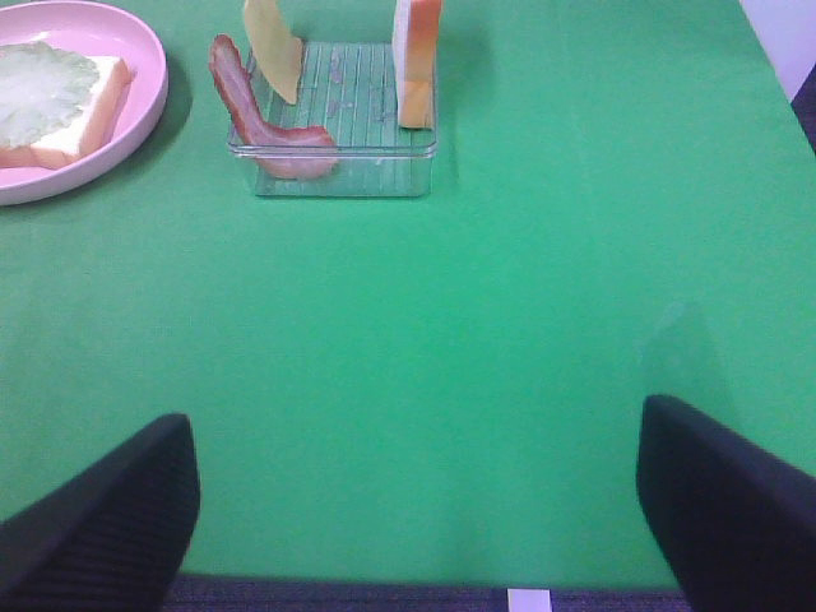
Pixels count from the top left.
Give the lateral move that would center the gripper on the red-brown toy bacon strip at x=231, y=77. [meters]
Left 0.104m.
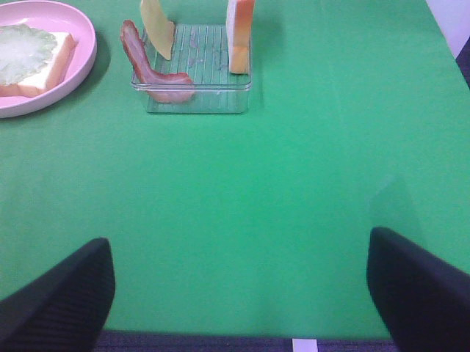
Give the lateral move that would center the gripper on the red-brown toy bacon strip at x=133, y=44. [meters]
Left 0.104m.
